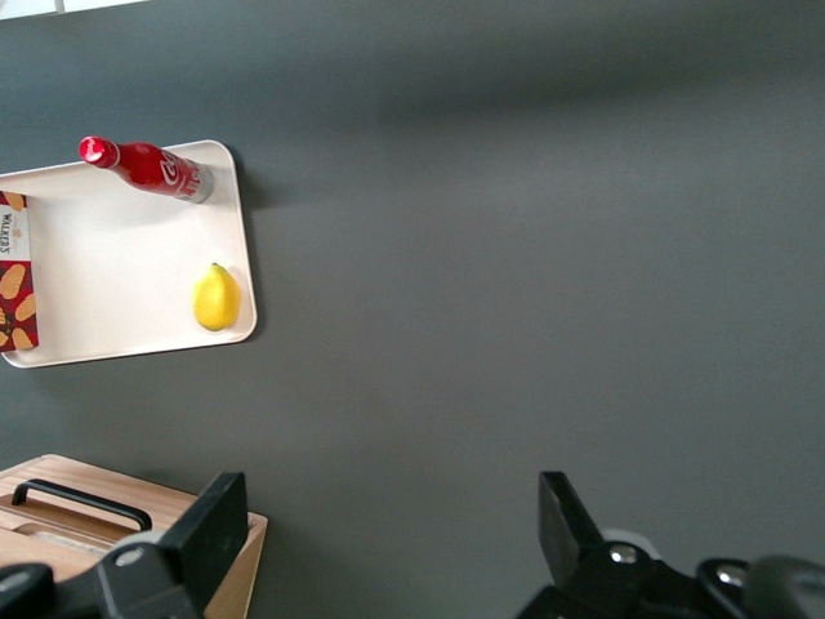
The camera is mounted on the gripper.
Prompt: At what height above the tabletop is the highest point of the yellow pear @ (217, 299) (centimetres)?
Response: 4.4 centimetres

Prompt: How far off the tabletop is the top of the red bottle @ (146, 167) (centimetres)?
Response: 18.1 centimetres

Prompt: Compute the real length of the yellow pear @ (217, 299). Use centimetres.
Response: 8.4 centimetres

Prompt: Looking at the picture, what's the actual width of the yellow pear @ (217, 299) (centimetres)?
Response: 5.4 centimetres

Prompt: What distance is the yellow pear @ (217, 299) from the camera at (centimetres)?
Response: 62.0 centimetres

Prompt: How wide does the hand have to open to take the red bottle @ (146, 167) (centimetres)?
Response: 4.9 centimetres

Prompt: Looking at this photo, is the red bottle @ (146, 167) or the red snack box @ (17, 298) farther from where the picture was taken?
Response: the red snack box

